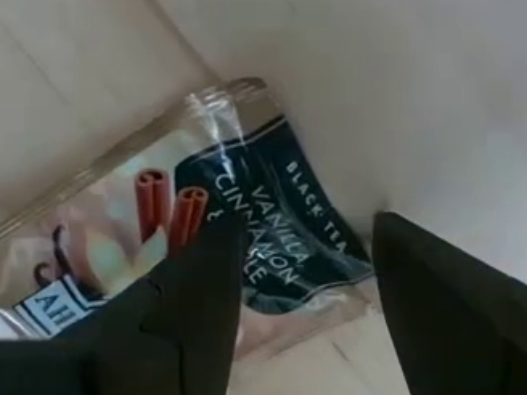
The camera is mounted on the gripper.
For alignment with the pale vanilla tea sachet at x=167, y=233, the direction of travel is left.
